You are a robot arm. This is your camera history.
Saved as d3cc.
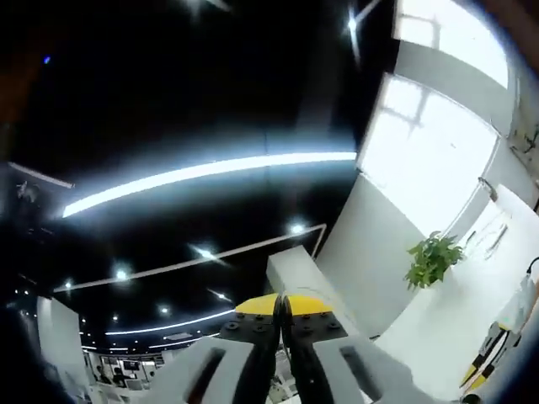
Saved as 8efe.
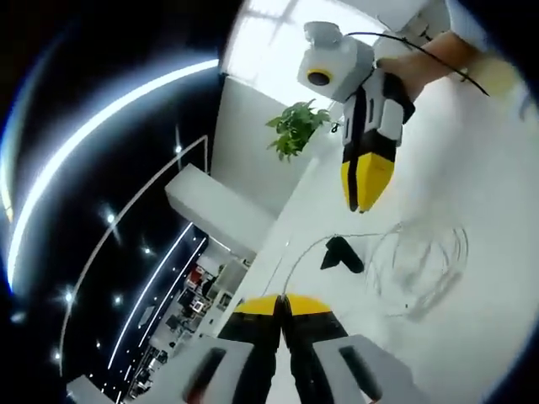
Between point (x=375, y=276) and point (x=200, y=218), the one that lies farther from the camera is point (x=200, y=218).
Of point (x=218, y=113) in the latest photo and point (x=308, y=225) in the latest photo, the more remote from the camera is point (x=218, y=113) in the latest photo.
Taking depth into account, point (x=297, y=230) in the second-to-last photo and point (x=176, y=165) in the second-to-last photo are 2.1 m apart.
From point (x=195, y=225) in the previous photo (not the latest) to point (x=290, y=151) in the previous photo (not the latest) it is 1.5 m.
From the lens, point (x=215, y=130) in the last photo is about 2.7 m away.
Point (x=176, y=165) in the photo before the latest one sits 1.5 m from the camera.
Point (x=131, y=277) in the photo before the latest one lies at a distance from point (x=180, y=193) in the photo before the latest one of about 2.0 m.
